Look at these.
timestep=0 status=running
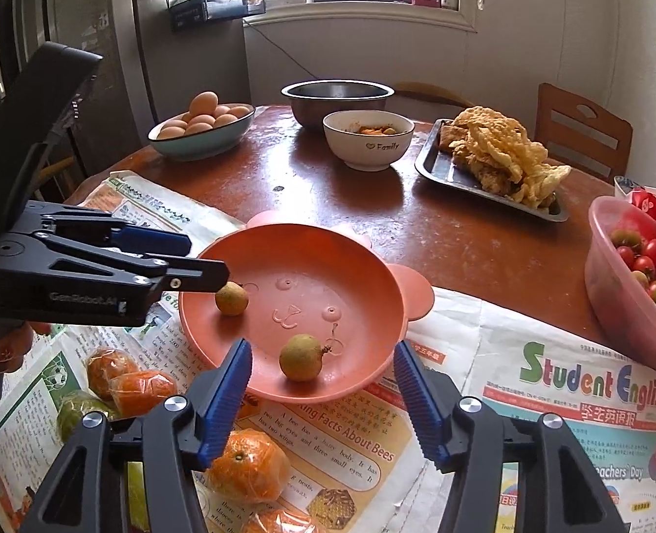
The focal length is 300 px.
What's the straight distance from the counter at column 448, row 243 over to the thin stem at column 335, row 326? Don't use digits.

fourteen centimetres

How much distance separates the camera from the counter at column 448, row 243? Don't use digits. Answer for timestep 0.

twenty-seven centimetres

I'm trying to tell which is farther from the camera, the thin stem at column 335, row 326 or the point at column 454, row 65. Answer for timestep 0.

the point at column 454, row 65

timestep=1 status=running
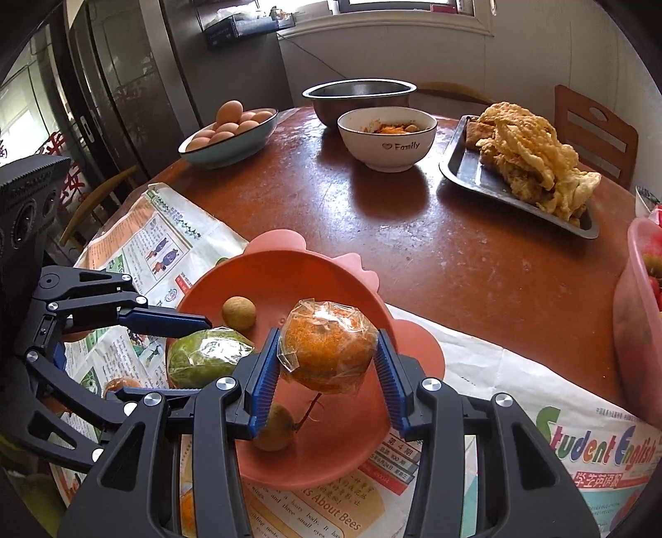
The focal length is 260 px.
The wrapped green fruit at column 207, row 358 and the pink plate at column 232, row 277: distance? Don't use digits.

eight centimetres

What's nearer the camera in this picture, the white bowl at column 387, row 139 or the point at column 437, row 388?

the point at column 437, row 388

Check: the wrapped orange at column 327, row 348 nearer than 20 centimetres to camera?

yes

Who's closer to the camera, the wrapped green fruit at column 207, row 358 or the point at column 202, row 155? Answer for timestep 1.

the wrapped green fruit at column 207, row 358

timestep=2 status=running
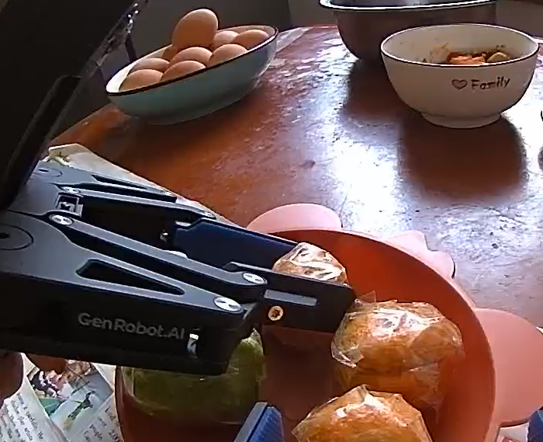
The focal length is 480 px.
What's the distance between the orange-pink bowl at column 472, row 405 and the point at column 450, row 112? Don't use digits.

twenty-two centimetres

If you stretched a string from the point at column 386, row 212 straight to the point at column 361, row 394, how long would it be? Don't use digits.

fifteen centimetres

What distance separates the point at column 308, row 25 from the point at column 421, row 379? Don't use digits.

one hundred twenty-five centimetres

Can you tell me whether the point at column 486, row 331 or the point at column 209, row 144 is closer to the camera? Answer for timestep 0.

the point at column 486, row 331

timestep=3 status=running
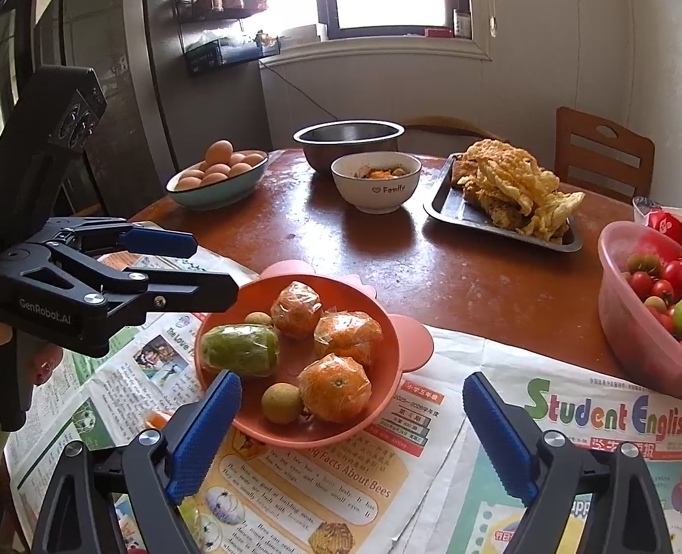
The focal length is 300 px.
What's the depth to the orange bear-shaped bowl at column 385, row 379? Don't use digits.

eighteen centimetres

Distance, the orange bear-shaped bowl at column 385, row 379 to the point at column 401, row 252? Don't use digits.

seventeen centimetres

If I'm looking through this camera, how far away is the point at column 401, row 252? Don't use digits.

thirty-two centimetres

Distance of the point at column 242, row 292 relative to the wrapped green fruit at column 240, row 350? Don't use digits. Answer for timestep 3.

eight centimetres

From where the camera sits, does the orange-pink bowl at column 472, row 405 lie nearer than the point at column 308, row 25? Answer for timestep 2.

yes

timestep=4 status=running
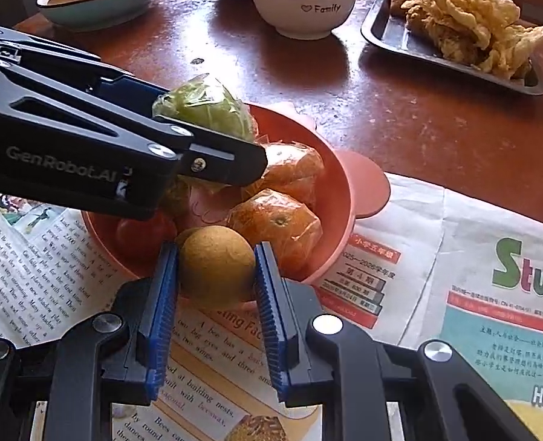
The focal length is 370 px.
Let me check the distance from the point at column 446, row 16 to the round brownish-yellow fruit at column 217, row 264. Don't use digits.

thirty-six centimetres

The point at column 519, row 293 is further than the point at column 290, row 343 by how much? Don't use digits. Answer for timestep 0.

six centimetres

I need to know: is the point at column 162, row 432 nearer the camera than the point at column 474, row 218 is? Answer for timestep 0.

yes

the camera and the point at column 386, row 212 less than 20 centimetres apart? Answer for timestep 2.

no

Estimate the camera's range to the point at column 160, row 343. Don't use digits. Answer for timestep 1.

seventeen centimetres

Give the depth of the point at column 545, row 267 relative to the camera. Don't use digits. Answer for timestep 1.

sixteen centimetres

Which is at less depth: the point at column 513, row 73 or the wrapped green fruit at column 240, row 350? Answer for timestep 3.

the wrapped green fruit at column 240, row 350

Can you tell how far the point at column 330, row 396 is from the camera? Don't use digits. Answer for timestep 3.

fifteen centimetres

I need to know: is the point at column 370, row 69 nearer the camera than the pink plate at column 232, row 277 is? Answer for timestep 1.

no

